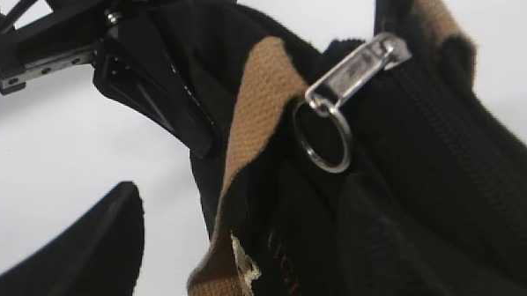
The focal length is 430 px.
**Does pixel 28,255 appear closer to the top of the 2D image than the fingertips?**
No.

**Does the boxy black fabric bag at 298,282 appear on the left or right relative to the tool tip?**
Right.

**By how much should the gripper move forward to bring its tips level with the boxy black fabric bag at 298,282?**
0.8 inches.

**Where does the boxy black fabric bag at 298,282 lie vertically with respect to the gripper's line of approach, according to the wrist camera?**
Down 1.8 inches.

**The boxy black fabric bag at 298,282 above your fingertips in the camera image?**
No.

